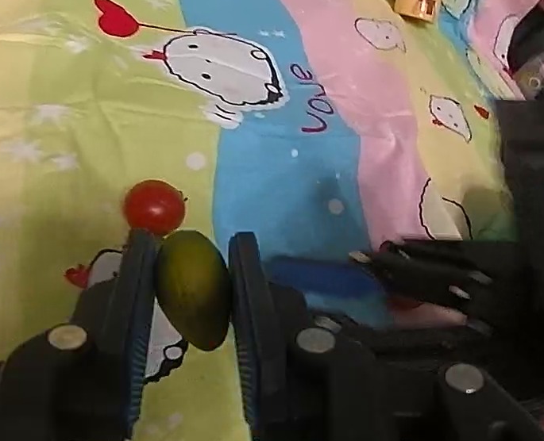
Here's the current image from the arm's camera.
1. Tell me the distance between the camera and the spot at (198, 148).
Options: 56cm | 108cm | 29cm
29cm
2. Tell me the distance between the camera and the spot at (146, 142).
Options: 27cm | 42cm
27cm
3. Tell me the distance between the camera and the spot at (85, 224).
Options: 32cm | 22cm | 15cm
22cm
